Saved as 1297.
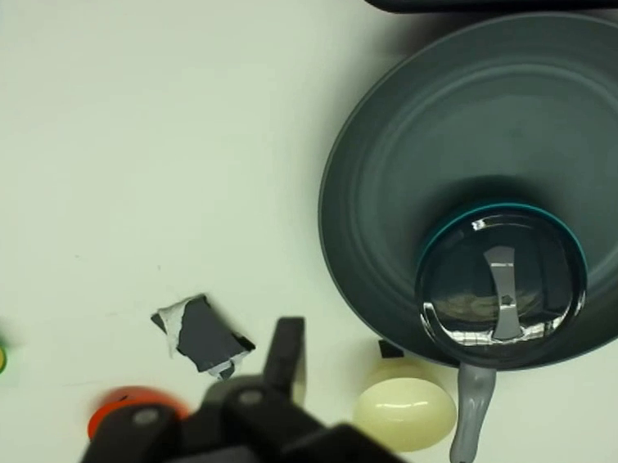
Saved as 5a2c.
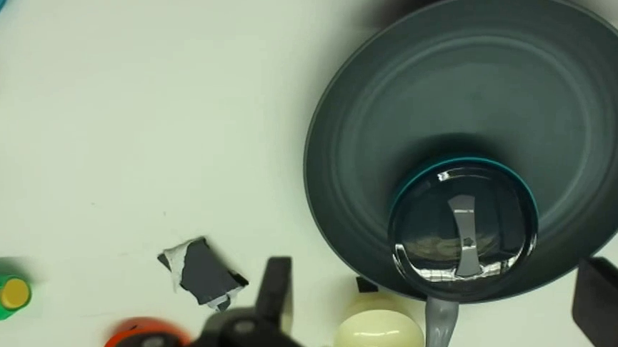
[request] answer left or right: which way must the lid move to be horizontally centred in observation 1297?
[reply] left
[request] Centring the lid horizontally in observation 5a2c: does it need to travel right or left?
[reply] left
